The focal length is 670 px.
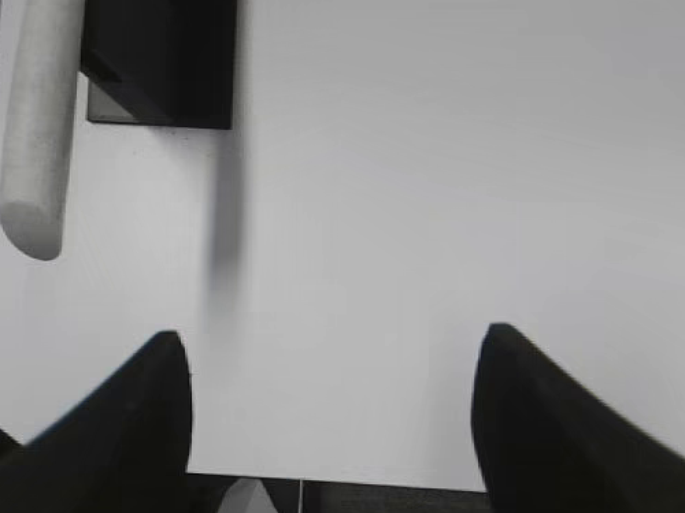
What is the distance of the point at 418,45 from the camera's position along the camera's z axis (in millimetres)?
369

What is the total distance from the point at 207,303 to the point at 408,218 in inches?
4.65

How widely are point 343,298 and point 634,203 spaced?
0.544 feet

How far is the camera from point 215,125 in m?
0.364

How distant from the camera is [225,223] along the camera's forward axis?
1.197ft

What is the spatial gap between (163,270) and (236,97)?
102 mm

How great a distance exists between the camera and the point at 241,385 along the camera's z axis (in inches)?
14.19

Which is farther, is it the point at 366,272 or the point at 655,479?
the point at 366,272

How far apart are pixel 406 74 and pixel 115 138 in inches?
6.42

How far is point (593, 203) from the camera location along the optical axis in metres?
0.364

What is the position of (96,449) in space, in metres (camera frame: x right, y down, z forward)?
(-0.029, 0.023, 0.081)

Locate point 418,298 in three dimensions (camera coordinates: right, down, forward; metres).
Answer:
(0.041, 0.023, 0.362)

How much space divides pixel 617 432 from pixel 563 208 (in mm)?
297

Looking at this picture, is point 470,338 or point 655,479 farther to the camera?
point 470,338

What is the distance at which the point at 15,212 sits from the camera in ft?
0.724

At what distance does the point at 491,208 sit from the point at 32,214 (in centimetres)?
23.2

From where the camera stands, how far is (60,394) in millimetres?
361

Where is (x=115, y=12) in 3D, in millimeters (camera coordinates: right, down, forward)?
(-90, -97, 268)

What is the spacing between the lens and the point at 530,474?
0.304 ft

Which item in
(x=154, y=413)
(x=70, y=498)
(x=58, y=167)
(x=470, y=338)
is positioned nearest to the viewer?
(x=70, y=498)

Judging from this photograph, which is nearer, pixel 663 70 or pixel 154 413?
pixel 154 413

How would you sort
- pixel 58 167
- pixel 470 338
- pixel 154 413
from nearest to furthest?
pixel 154 413 < pixel 58 167 < pixel 470 338

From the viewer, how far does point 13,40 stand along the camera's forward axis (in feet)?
1.220
